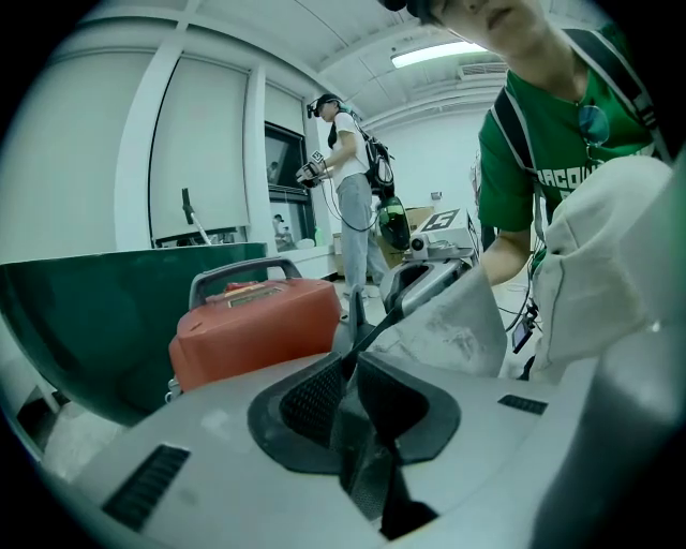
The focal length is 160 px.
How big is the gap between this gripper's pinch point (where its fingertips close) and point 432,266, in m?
0.148

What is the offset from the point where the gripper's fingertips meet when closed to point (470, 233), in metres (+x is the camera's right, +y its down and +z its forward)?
(0.153, -0.107, 0.071)

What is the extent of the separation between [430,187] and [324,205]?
5.614 feet

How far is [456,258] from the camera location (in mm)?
188

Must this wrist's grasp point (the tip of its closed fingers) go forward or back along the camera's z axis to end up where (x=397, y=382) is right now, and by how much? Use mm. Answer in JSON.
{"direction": "back", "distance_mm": 41}

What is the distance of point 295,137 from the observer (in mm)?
1662

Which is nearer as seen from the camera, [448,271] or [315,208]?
[448,271]

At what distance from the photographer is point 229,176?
1086 millimetres

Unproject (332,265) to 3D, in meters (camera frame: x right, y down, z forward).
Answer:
(-0.173, -0.106, 1.946)

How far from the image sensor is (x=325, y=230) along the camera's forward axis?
1.970 m

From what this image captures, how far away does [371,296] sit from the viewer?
4.170ft

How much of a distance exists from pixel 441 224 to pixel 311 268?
1.546m

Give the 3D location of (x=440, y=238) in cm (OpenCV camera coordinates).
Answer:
(13.4, -5.2, 21.4)

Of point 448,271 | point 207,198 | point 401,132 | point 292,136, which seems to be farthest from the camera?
point 401,132

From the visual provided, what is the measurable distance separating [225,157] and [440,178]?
9.076ft

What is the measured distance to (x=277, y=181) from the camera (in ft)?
5.252

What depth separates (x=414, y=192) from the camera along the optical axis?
237.1cm

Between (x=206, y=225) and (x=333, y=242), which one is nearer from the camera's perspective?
(x=206, y=225)

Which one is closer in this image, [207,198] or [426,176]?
[207,198]

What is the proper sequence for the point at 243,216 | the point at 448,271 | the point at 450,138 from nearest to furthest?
the point at 448,271 → the point at 243,216 → the point at 450,138

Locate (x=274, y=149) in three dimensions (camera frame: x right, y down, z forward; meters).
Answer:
(-0.829, -1.432, 1.504)

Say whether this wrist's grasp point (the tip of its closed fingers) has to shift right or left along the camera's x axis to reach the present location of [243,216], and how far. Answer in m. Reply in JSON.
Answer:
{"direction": "left", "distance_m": 0.914}

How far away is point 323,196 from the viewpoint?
6.112 ft

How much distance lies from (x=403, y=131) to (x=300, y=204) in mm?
2209

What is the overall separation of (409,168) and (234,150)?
8.082ft

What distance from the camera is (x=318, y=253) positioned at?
175.5 centimetres

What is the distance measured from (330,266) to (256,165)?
128.0 cm
